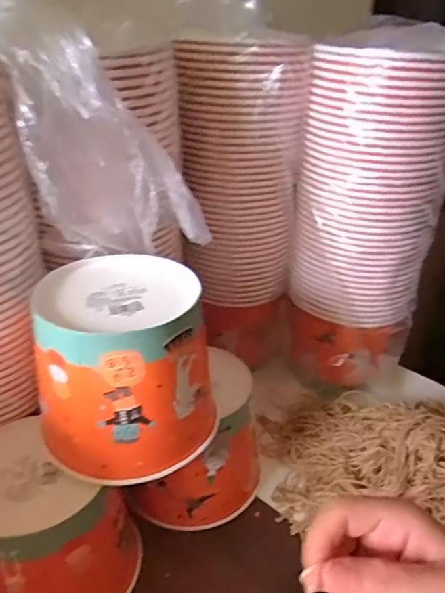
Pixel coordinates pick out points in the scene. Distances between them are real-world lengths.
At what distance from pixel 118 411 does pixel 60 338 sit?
0.069m

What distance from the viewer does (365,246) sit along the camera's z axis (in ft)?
1.938

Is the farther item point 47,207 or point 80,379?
point 47,207

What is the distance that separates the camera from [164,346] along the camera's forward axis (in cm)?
37.6

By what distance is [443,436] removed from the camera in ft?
1.759

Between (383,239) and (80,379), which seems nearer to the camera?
(80,379)

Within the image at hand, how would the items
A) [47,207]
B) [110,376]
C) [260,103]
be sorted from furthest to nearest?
[260,103] → [47,207] → [110,376]

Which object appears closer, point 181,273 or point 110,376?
point 110,376

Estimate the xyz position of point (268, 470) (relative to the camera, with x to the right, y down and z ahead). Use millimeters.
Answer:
(56, 210, 600)

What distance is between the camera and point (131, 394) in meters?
0.376

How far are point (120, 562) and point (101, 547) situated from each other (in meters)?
0.037

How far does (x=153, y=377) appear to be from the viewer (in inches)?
14.96

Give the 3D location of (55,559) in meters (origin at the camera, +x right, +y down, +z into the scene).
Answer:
(-0.134, 0.210, 0.394)

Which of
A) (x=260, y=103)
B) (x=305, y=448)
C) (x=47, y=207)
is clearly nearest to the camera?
(x=47, y=207)

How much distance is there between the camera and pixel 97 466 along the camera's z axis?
401 mm

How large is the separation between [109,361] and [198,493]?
22.1 centimetres

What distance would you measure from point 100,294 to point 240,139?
258 mm

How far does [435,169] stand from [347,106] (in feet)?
0.384

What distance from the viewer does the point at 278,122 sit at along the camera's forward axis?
556 millimetres

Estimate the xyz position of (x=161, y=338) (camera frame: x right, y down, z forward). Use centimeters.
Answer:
(-4.5, 3.1, 37.4)

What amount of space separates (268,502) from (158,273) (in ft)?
0.979

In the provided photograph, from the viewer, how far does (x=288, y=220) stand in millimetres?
623

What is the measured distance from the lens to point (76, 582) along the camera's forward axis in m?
0.412
